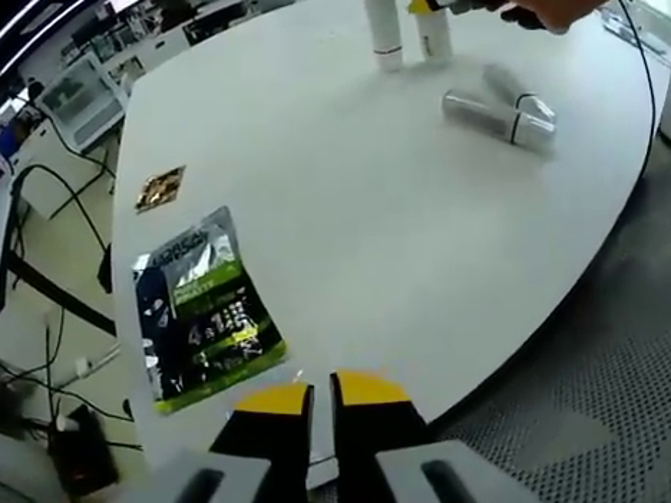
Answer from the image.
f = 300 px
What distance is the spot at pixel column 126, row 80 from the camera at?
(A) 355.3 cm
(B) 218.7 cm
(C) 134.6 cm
(C)

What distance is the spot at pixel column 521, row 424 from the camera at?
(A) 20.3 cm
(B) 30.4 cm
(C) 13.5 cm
(C)

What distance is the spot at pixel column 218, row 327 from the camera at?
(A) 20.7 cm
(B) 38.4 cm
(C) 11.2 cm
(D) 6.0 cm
(A)

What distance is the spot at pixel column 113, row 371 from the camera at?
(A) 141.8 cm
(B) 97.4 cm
(B)

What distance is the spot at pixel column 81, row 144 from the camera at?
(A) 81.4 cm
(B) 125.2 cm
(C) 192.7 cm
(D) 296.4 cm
(B)

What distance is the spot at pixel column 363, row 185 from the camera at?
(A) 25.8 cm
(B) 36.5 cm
(A)

